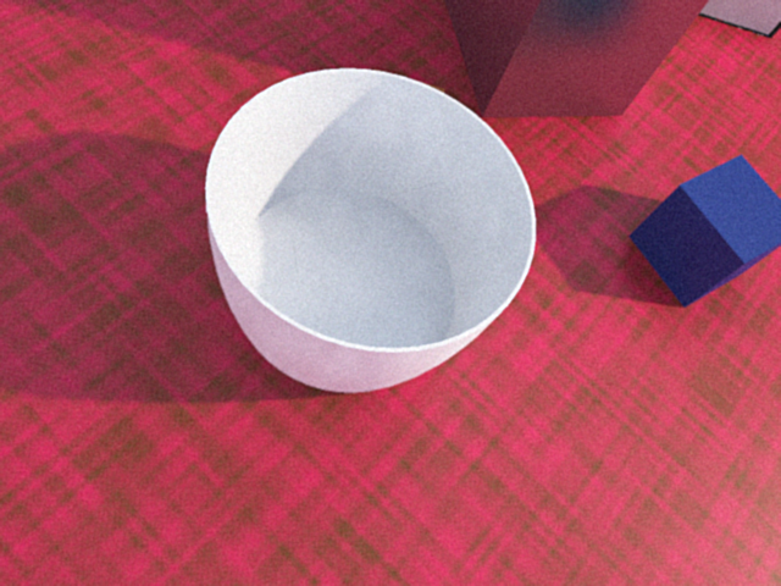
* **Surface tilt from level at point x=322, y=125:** 83 deg
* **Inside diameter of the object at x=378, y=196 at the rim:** 11.7 cm
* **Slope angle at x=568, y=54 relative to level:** 90 deg
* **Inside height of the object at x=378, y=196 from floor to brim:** 6.6 cm
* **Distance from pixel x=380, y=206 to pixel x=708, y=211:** 15.0 cm
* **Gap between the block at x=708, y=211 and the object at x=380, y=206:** 9.6 cm
